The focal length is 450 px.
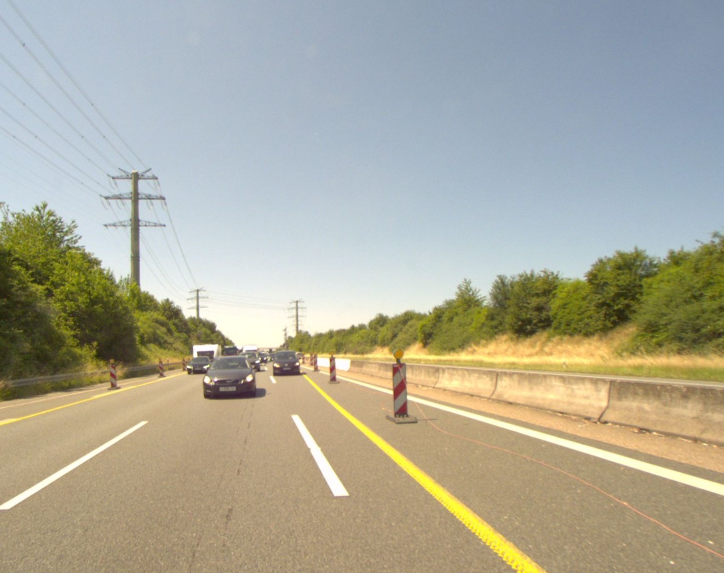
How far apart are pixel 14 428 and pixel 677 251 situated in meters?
56.3

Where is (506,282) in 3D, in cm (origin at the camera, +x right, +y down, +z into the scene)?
(1758, -2, 6387)

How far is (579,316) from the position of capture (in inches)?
1875

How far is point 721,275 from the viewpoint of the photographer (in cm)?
3539

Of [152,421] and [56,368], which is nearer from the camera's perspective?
[152,421]

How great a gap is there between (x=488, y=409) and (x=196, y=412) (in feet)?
25.7

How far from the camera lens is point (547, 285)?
5390 centimetres

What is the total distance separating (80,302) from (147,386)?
42.7 feet

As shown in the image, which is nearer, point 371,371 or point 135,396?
point 135,396

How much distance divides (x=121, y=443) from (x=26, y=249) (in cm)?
3126

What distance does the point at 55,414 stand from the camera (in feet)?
37.9

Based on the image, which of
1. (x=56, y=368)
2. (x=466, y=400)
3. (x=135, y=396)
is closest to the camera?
(x=466, y=400)

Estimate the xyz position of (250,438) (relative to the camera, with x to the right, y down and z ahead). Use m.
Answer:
(-2.17, 2.89, 8.02)

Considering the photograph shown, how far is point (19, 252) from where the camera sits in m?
31.2

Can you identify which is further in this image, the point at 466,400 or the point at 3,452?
the point at 466,400

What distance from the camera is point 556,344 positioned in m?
48.0

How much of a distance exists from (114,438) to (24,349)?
58.5 feet

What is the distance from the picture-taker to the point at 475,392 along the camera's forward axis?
46.0ft

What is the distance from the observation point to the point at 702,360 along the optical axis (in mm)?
28587

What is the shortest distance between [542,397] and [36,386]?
19865mm

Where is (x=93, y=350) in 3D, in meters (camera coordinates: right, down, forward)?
(-22.10, 5.00, 32.66)

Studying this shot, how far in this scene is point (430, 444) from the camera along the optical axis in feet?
25.0

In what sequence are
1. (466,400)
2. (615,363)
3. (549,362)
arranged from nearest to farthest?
1. (466,400)
2. (615,363)
3. (549,362)
